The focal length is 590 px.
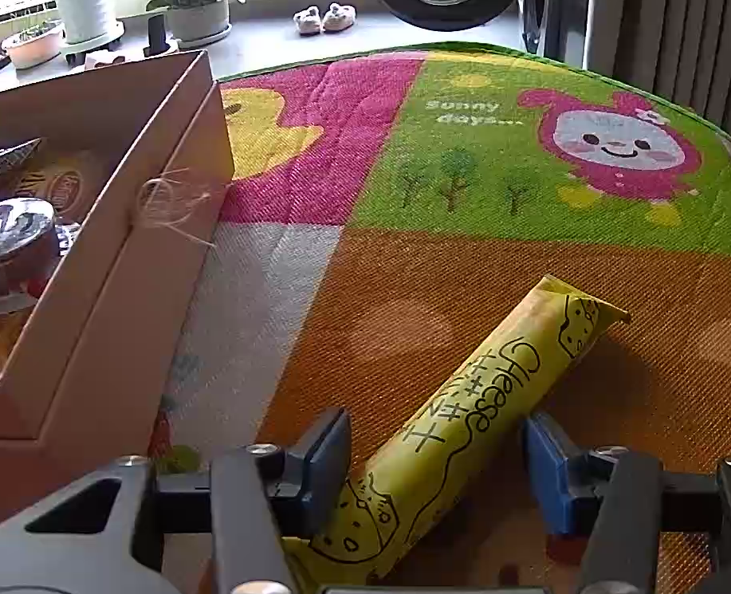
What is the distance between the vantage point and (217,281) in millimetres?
238

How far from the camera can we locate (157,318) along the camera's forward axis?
0.635ft

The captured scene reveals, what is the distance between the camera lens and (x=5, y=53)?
8.394 feet

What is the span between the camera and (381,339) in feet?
0.674

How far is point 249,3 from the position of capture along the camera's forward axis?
244.1 centimetres

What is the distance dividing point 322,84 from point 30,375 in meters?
0.308

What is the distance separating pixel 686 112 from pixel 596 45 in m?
0.474

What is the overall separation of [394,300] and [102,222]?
0.108 meters

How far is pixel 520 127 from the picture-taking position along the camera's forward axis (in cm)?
30.4

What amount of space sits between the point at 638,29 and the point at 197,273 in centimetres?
73.0

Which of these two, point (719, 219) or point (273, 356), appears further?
point (719, 219)

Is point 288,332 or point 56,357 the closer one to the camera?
point 56,357

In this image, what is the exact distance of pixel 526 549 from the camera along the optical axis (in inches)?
5.62

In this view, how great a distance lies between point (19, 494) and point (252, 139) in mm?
244

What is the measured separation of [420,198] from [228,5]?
2.591 m

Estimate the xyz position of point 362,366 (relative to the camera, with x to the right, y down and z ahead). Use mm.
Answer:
(-1, 23, 197)

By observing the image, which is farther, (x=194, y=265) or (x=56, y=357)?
(x=194, y=265)

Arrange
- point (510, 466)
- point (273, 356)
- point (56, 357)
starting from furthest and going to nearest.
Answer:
point (273, 356), point (510, 466), point (56, 357)

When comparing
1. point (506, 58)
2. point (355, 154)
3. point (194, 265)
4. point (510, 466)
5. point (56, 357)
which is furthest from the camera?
point (506, 58)

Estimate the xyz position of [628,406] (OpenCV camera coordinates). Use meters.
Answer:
(0.082, 0.035, 0.171)

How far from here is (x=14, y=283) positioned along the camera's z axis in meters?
0.181

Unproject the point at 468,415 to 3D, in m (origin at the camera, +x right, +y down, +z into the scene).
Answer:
(0.023, 0.027, 0.134)

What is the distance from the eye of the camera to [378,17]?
224.7 centimetres
